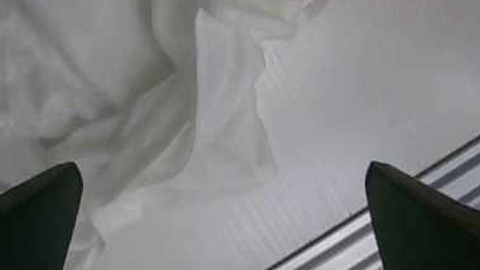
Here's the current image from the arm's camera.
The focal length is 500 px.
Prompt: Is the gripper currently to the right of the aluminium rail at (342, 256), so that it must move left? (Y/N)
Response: N

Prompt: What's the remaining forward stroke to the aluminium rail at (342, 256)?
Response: 0.079 metres

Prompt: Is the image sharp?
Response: No, it looks rather soft and lacks fine detail.

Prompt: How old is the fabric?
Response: I can't tell the fabric's age from a photo.

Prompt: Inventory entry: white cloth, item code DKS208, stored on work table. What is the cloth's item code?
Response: DKS208

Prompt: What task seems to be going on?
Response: The gripper seems to be about to handle the crumpled white cloth, perhaps to pick it up or fold it.

